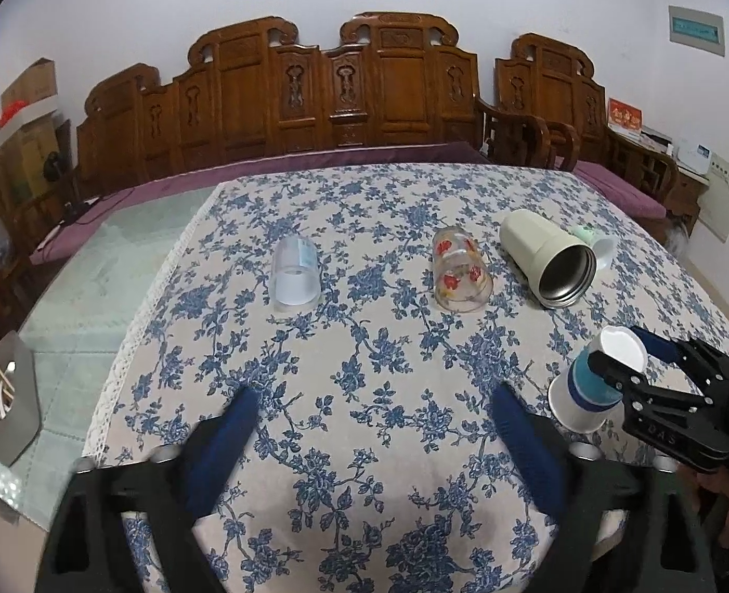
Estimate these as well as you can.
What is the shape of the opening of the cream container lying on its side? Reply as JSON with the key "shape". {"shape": "round"}
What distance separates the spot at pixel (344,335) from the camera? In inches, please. roughly 13.2 in
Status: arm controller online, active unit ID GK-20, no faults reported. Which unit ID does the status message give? GK-20
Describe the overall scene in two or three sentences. A table covered with a patterned cloth holds several cups and cup-like containers, most of them lying on their sides. A black gripper at the right is at an upright white and blue container, while two blurry dark gripper arms show in the foreground. Behind the table are carved wooden seats with purple cushions against a pale wall.
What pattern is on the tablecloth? Blue flowers and leafy branches
